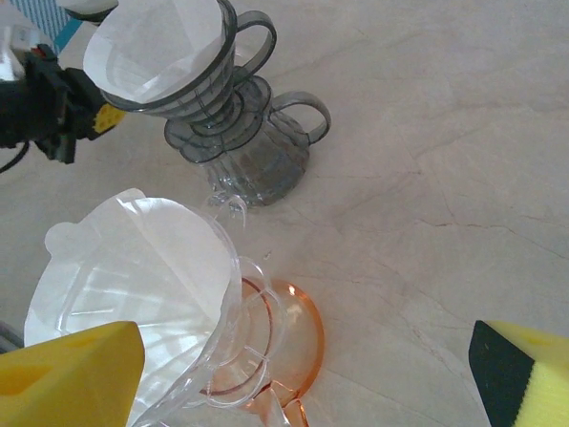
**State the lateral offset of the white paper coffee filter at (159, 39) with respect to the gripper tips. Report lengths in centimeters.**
Close to 9 centimeters to the left.

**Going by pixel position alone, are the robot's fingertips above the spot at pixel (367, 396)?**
Yes.

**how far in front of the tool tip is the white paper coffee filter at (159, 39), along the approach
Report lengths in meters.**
Roughly 0.19 meters.

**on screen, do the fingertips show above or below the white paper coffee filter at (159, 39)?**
In the frame, the fingertips are below the white paper coffee filter at (159, 39).

